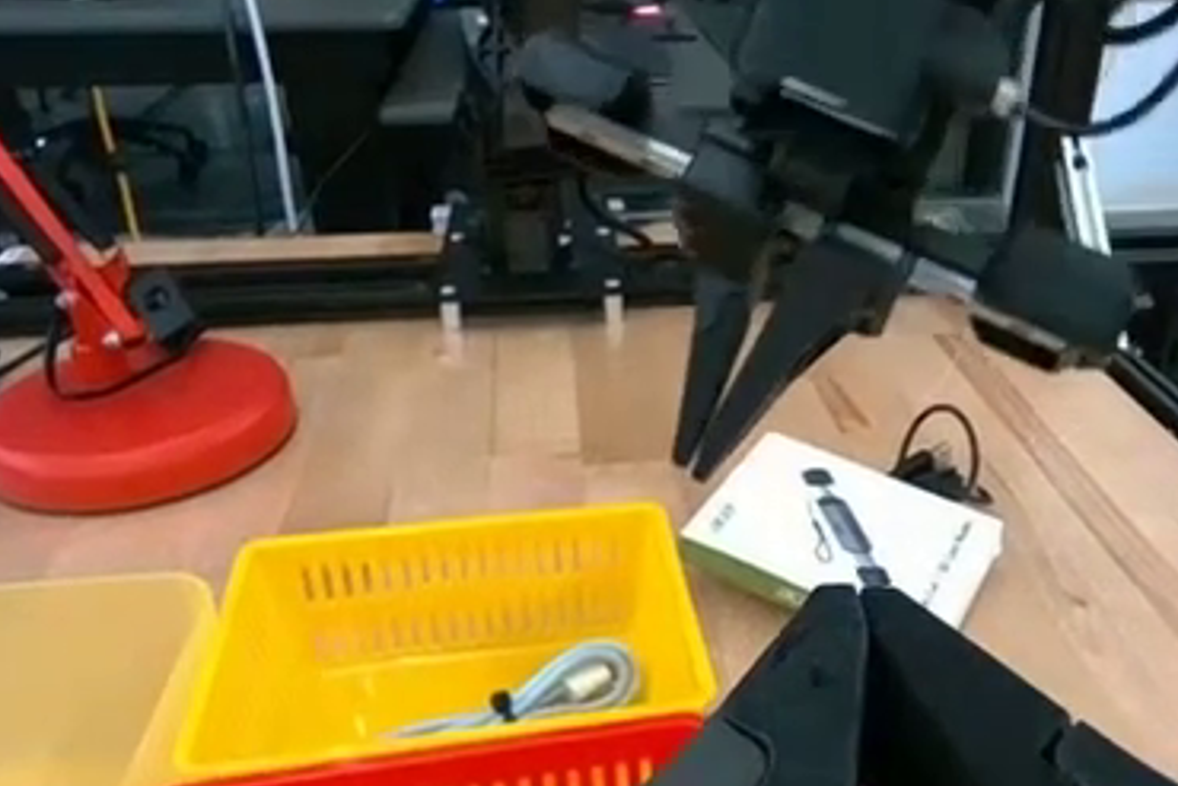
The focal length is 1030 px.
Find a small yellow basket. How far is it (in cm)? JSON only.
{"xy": [386, 622], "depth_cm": 39.0}
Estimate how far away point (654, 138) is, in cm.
31.2
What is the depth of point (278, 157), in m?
0.952
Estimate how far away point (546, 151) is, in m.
0.638
